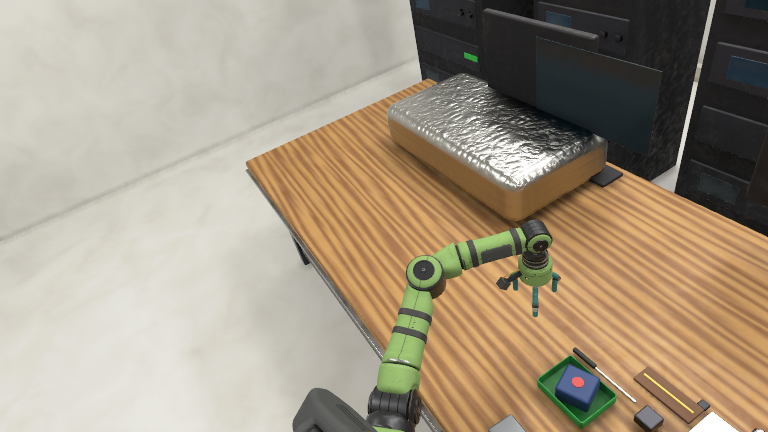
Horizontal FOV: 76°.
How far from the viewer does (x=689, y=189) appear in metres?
2.44

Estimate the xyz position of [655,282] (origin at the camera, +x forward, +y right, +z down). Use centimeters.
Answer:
(156.3, 86.8, 21.3)

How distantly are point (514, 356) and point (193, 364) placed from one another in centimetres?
193.0

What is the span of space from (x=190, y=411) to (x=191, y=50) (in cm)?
300.5

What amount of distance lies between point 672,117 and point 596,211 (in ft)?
4.68

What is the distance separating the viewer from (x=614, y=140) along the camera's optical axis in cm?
181.1

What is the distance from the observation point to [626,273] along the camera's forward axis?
1612mm

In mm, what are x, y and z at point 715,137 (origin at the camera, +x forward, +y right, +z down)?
(2197, 1490, -353)

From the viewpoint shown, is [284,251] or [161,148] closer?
[284,251]

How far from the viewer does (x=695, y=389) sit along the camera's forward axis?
1.28m

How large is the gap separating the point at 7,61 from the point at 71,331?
6.800 feet

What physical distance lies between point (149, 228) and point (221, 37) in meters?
1.75

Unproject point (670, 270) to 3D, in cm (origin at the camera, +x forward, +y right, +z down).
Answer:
(158.7, 93.0, 17.7)

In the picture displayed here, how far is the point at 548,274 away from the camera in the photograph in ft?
3.97

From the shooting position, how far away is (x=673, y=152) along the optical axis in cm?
304.5

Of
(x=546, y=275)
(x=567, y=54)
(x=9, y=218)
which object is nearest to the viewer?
(x=546, y=275)

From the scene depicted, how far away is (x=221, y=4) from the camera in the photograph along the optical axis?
410.5 centimetres

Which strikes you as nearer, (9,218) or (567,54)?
(567,54)

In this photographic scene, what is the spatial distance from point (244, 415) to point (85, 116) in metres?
2.98

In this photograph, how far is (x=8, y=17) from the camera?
345.9 centimetres

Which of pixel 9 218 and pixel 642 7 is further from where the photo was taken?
pixel 9 218

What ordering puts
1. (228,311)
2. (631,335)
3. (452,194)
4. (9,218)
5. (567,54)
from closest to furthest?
(631,335) < (567,54) < (452,194) < (228,311) < (9,218)

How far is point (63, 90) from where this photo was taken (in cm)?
383.0
